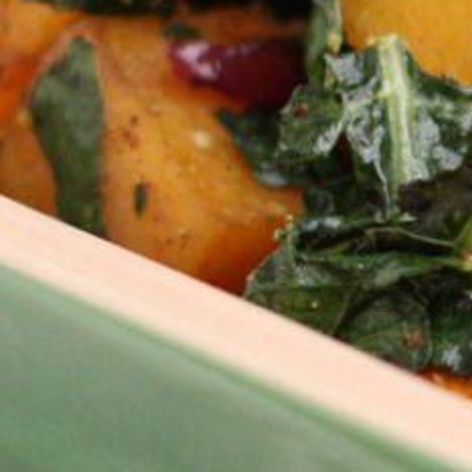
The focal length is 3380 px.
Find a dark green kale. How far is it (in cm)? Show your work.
Location: (391, 213)
Opposite edges: (337, 57), (440, 367)
Span in pixels = sqrt((440 - 337)^2 + (367 - 57)^2) = 327 px
Actual span ≈ 2.5 cm
Depth = focal length * actual span / span in pixels = 3380 * 2.5 / 327 = 25.8 cm
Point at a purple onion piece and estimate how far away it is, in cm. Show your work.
Location: (242, 67)
Opposite edges: (169, 59), (300, 75)
Span in pixels = sqrt((300 - 169)^2 + (75 - 59)^2) = 132 px
Actual span ≈ 1.1 cm
Depth = focal length * actual span / span in pixels = 3380 * 1.1 / 132 = 28.2 cm
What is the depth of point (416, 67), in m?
0.27
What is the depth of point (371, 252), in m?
0.26
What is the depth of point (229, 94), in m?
0.28
